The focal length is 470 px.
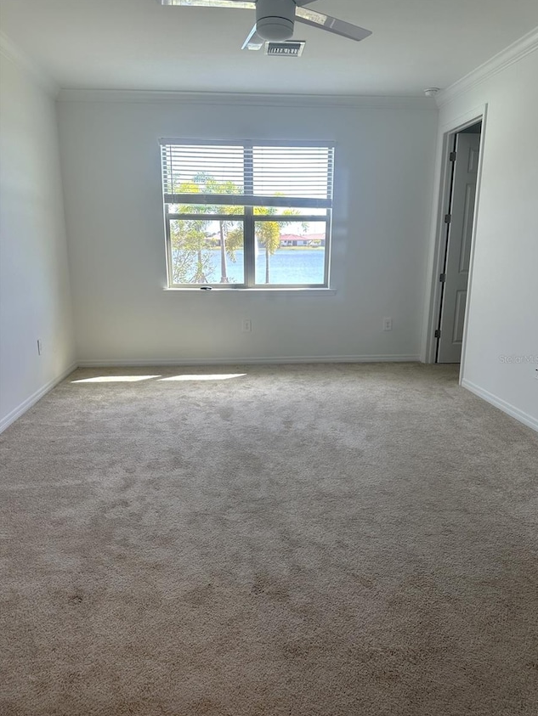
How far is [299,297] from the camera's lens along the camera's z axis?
4.87 metres

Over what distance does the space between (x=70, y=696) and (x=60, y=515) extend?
100 cm

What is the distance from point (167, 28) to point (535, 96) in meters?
2.49

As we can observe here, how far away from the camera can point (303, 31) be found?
9.82 ft

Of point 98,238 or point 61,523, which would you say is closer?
point 61,523

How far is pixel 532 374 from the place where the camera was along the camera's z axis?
3297 millimetres

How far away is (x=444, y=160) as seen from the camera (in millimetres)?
4557

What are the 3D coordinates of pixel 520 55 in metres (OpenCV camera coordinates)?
(1.76, -2.12, 3.26)

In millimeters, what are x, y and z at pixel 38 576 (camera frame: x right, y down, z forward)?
(-898, 851, 1815)

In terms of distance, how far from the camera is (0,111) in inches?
127

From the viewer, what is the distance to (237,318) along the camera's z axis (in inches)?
191

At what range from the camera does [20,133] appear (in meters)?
3.54

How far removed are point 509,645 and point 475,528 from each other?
0.66 meters

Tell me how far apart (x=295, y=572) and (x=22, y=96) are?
12.7ft

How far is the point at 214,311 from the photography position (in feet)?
15.8

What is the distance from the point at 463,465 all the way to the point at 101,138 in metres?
4.16

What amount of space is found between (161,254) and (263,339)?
4.39 feet

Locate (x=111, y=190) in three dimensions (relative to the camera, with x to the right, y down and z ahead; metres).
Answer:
(-1.52, -1.61, 4.50)

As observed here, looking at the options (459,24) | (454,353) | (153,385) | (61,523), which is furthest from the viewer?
(454,353)

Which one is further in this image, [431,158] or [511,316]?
[431,158]

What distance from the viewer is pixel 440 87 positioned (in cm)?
414

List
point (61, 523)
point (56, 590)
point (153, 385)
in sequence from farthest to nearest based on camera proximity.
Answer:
point (153, 385) > point (61, 523) > point (56, 590)
